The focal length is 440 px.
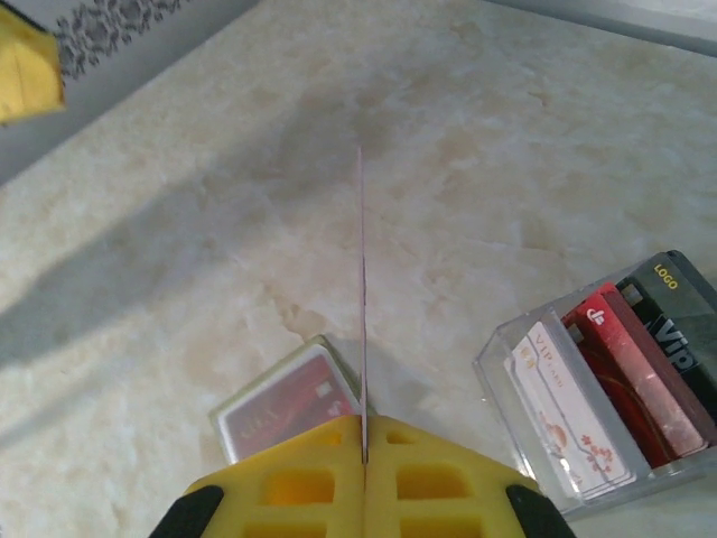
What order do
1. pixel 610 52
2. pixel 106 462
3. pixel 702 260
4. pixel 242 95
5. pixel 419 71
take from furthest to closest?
pixel 242 95 > pixel 419 71 > pixel 610 52 > pixel 106 462 > pixel 702 260

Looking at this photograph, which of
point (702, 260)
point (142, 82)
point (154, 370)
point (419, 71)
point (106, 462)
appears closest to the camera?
point (702, 260)

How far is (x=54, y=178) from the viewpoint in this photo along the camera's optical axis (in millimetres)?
583

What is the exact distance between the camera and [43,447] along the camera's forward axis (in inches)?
14.22

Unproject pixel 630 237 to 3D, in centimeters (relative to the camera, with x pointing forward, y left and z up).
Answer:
(32.3, -20.0, 2.7)

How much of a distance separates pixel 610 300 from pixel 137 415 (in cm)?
35.2

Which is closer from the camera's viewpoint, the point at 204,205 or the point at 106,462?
the point at 106,462

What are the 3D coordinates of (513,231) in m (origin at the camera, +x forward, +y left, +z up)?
(0.352, -0.124, 0.034)

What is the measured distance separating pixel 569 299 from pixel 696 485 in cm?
11.8

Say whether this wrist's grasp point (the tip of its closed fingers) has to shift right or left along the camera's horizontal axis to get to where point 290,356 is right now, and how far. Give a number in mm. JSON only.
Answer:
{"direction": "left", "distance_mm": 53}

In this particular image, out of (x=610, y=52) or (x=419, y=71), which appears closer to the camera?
(x=610, y=52)

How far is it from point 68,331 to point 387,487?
46.2 centimetres

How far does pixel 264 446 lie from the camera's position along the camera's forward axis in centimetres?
30.2

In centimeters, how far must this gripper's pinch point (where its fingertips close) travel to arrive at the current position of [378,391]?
22.5

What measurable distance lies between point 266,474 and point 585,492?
227mm

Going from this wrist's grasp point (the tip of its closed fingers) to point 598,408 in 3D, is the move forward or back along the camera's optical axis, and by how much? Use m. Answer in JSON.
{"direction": "forward", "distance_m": 0.127}

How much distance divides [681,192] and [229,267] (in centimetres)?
38.0

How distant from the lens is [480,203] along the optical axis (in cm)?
37.6

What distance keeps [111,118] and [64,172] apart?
0.106 m

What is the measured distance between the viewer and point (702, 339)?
0.217 metres

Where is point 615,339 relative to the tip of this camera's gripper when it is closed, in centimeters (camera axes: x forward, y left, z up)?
(14.0, -13.6, 0.0)

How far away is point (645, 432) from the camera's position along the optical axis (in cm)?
21.7

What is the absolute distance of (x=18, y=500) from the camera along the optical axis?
1.121 ft

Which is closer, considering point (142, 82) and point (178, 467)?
point (178, 467)

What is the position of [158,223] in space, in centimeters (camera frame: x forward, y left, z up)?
(47.5, 21.7, 5.4)

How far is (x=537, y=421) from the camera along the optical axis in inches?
10.55

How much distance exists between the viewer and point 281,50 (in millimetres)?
600
